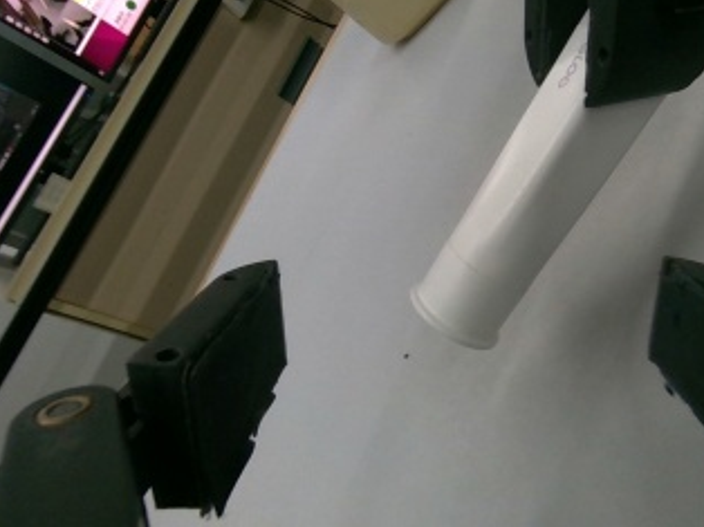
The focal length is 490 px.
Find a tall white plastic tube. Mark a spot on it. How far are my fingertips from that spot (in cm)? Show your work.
Where the fingertips would meet: at (457, 290), depth ≈ 11.4 cm
Tall white plastic tube: at (570, 140), depth ≈ 10.5 cm
Forward = object depth − fingertip depth = 10.5 − 11.4 = -0.9 cm
Right of the fingertips ≈ 2.4 cm
Down from the fingertips ≈ -3.3 cm
Distance = √(forward² + right² + down²) = √((-0.9)² + 2.4² + (-3.3)²) = 4.2 cm
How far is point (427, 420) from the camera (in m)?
0.176
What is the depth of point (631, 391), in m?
0.128
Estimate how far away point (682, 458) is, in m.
0.113
